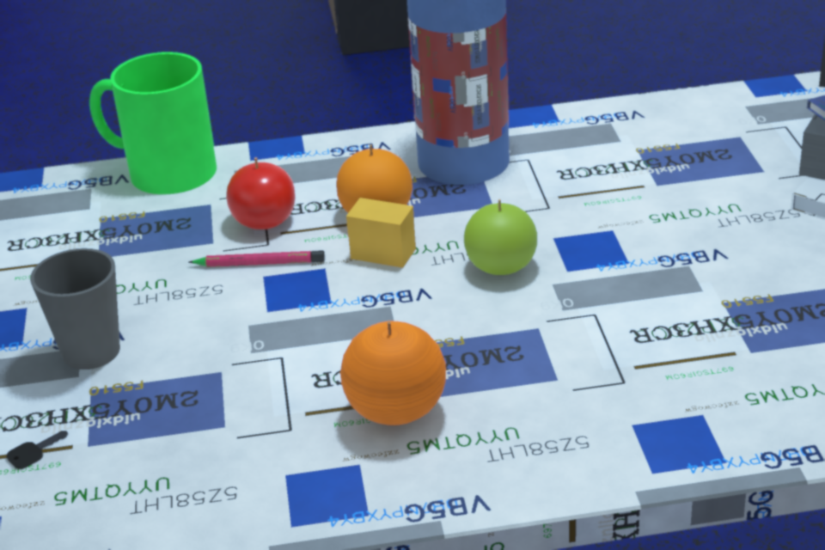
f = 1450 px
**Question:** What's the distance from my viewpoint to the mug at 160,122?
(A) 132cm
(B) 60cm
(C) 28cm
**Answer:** (A) 132cm

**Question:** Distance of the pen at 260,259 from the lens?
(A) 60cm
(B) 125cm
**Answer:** (B) 125cm

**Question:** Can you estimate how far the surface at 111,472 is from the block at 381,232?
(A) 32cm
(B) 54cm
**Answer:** (A) 32cm

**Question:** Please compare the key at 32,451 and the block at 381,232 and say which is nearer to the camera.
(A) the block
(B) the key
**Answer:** (B) the key

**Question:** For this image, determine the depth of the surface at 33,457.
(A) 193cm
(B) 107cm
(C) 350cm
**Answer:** (B) 107cm

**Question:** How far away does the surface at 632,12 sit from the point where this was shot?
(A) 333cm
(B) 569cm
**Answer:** (A) 333cm

